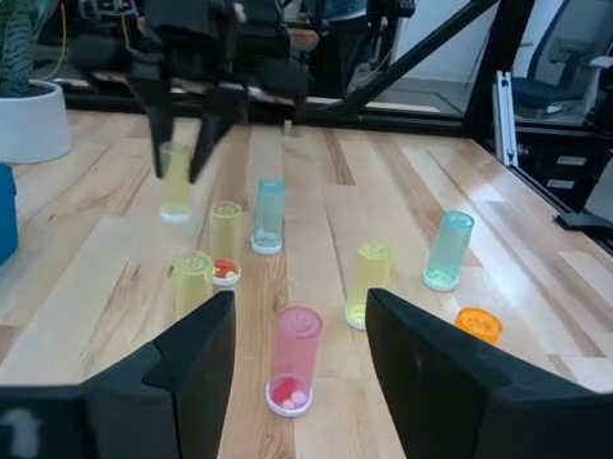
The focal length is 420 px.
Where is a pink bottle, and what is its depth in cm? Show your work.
Pixel: (288, 391)
Opposite edges: (272, 358), (313, 364)
Size in the image = sqrt((313 - 272)**2 + (364 - 358)**2) = 41 px
True size ~ 2.3 cm
Depth = focal length * true size / size in the image = 420 * 2.3 / 41 = 23.6 cm
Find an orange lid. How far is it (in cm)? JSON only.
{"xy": [475, 321], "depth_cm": 21.8}
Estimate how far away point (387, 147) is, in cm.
61.3
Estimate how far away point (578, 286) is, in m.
0.355
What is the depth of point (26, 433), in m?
0.035
